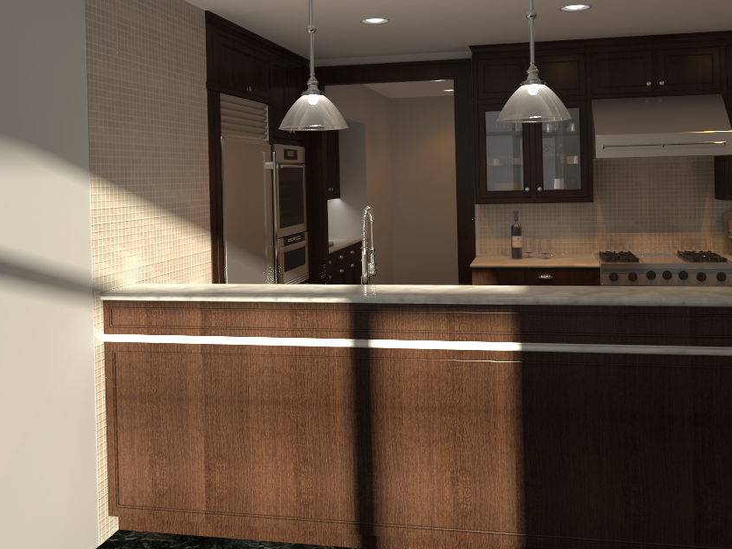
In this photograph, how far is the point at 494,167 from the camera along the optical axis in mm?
5995

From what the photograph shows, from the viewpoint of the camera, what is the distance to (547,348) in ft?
10.1

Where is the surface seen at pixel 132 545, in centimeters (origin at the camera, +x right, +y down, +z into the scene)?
(-102, 117, 355)

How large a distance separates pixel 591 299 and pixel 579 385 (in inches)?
13.6

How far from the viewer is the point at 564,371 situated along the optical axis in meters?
3.10

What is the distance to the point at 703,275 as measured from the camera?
5387 millimetres

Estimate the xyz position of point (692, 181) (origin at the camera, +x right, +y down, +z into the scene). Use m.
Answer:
(2.56, -0.72, 5.97)

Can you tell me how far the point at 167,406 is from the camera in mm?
3493

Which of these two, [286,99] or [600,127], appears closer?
[600,127]

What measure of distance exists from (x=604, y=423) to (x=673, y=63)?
3.59 meters

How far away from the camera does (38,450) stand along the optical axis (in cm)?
310

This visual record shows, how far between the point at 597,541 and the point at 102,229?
8.00ft

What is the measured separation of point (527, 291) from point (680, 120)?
9.92ft

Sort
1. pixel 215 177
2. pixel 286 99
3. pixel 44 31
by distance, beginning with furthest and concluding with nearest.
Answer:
pixel 286 99 > pixel 215 177 > pixel 44 31

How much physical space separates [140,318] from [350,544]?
1.33m

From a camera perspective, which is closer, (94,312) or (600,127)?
(94,312)

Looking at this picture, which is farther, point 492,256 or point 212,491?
point 492,256

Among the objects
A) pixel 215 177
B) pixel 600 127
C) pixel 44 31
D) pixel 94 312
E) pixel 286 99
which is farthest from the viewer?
pixel 286 99

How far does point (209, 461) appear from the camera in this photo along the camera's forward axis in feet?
11.4

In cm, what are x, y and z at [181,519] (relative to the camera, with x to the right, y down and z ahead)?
(-81, 106, 354)

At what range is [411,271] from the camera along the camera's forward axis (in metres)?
10.1

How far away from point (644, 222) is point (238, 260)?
3226mm

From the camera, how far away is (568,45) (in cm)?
574
